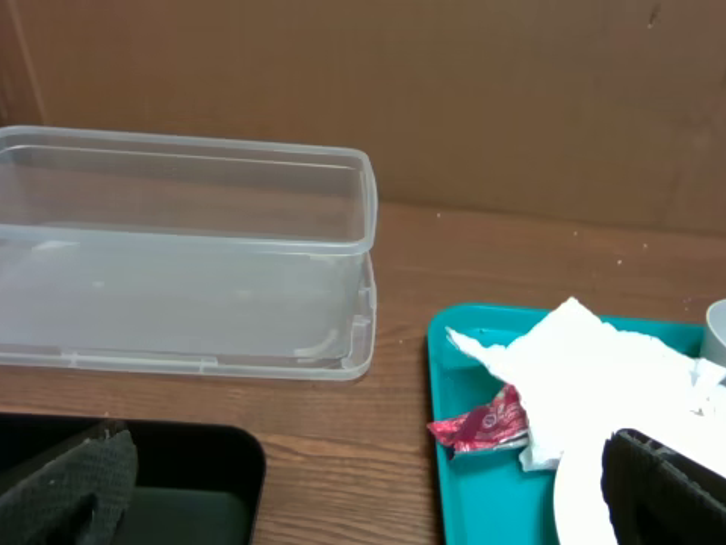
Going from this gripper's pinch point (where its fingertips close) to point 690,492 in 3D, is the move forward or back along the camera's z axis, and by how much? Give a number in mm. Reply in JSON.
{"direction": "back", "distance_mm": 25}

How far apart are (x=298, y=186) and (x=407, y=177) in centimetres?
20.7

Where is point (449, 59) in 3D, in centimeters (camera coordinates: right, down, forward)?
(9.5, -23.2, 53.3)

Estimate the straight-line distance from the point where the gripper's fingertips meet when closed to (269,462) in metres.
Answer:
0.206

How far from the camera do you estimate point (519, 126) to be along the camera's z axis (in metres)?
0.561

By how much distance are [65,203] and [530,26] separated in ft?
1.639

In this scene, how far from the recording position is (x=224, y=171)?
1.455ft

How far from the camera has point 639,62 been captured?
1.682ft

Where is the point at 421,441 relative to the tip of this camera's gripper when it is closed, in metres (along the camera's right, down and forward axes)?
(0.035, 0.069, 0.204)

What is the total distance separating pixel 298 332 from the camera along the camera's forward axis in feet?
1.097

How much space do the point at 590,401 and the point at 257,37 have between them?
0.496 m

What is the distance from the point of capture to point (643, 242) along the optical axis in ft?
1.867

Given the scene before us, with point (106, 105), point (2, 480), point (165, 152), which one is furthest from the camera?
point (106, 105)

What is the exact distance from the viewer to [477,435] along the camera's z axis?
0.923 feet

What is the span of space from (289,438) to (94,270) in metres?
0.157

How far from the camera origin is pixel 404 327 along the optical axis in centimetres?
39.8

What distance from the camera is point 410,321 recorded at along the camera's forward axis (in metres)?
0.407

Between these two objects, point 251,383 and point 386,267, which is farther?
point 386,267

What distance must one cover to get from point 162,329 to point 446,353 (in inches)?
7.96

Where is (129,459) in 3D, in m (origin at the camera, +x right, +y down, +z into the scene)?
(-0.045, 0.036, 0.094)

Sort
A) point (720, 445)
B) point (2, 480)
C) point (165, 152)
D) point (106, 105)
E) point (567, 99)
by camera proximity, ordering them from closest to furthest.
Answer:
point (2, 480) → point (720, 445) → point (165, 152) → point (567, 99) → point (106, 105)

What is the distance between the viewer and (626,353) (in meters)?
0.351

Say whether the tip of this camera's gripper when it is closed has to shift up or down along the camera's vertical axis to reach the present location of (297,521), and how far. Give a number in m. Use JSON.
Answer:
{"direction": "down", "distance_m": 0.093}

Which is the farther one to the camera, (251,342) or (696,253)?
(696,253)

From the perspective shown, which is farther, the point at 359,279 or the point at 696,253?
the point at 696,253

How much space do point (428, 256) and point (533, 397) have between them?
0.769 ft

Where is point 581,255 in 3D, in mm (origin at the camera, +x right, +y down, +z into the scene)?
(239, -19, 531)
